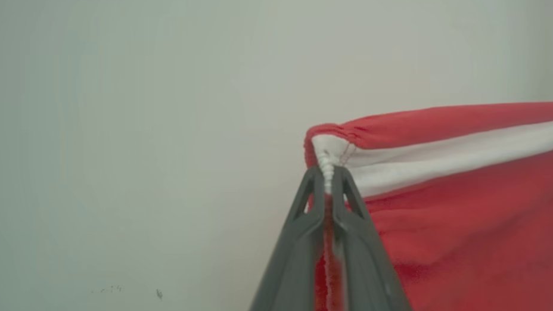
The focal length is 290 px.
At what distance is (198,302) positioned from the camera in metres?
0.269

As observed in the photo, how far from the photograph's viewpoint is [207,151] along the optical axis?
26.0 cm

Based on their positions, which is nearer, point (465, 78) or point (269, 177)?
point (269, 177)

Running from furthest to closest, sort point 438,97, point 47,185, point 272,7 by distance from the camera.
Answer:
point 438,97
point 272,7
point 47,185

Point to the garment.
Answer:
[471, 238]

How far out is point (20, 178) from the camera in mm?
218

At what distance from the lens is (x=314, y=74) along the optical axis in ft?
0.948

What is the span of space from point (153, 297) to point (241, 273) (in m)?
0.074

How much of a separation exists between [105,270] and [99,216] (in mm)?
43

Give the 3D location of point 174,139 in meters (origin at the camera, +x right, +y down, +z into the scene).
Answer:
(-0.083, -0.014, 0.250)

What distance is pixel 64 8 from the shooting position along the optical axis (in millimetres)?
217

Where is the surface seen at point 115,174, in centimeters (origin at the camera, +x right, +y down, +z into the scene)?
(-12.1, 1.4, 23.8)

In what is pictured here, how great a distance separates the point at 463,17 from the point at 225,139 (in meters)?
0.368

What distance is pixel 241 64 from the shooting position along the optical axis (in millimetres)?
263

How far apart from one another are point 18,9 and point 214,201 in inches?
7.62

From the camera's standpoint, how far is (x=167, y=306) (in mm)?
260

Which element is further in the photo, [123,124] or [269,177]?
[269,177]

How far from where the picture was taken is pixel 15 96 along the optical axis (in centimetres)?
21.2
